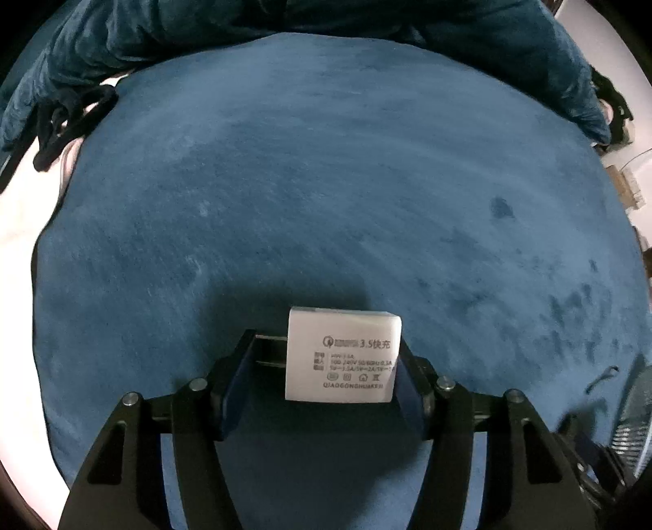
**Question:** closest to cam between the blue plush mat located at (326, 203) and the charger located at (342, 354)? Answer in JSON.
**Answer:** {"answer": "charger"}

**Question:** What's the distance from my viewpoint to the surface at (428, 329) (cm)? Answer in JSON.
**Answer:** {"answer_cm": 12.5}

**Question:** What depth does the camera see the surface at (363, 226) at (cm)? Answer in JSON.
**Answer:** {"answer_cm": 14.4}

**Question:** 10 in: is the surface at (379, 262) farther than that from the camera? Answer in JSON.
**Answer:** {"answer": false}

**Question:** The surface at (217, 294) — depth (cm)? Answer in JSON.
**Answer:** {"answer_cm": 12.3}

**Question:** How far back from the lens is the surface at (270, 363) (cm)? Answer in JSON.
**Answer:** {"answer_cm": 11.0}

